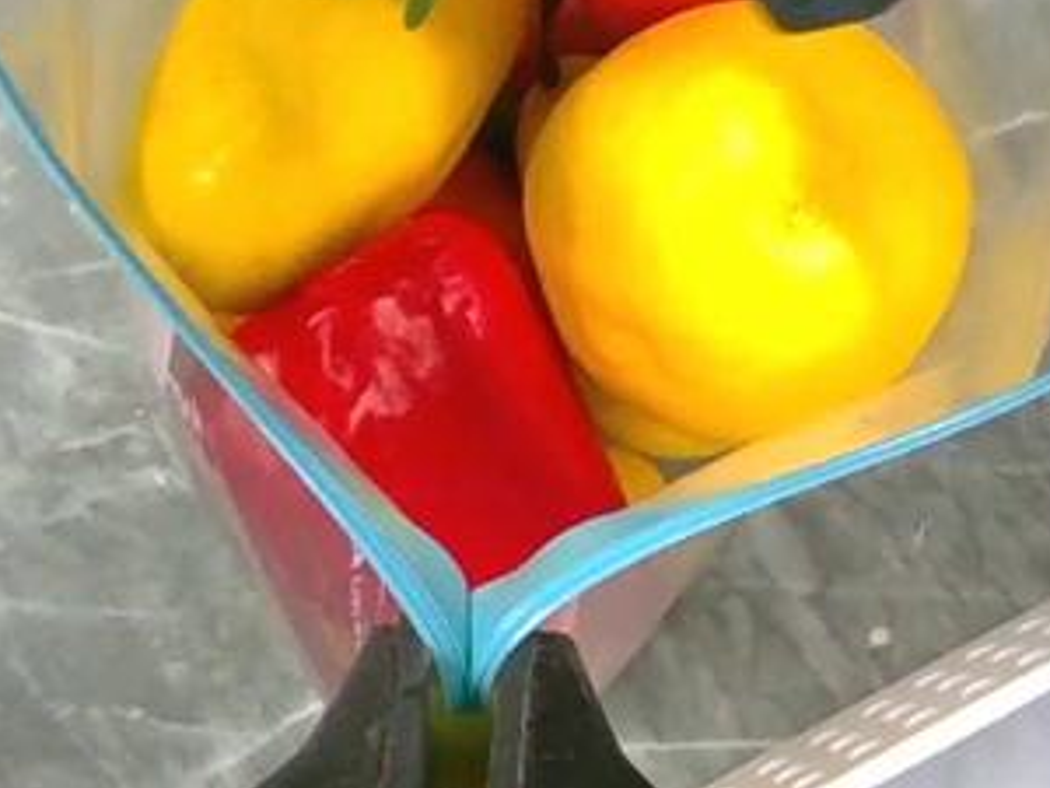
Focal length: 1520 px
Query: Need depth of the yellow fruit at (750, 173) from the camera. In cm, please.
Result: Roughly 23.5 centimetres from the viewpoint.
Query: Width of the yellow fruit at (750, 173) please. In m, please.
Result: It measures about 0.070 metres.
